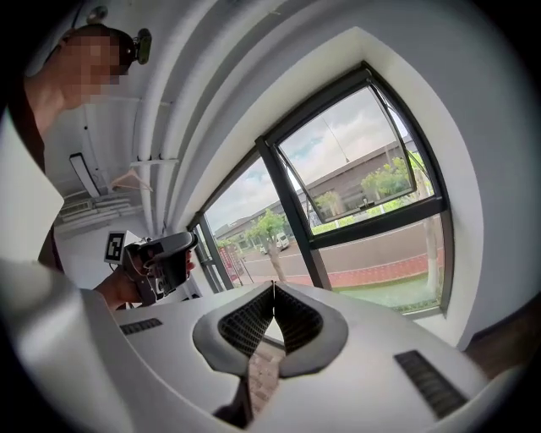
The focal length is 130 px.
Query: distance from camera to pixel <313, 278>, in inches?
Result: 33.4 inches
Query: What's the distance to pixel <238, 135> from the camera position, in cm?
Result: 77.1 centimetres
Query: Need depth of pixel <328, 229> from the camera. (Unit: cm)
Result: 82.2 centimetres
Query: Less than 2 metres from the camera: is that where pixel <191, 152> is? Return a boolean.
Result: true
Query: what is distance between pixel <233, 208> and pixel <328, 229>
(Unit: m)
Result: 1.057 metres
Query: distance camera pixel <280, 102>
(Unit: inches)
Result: 23.8 inches
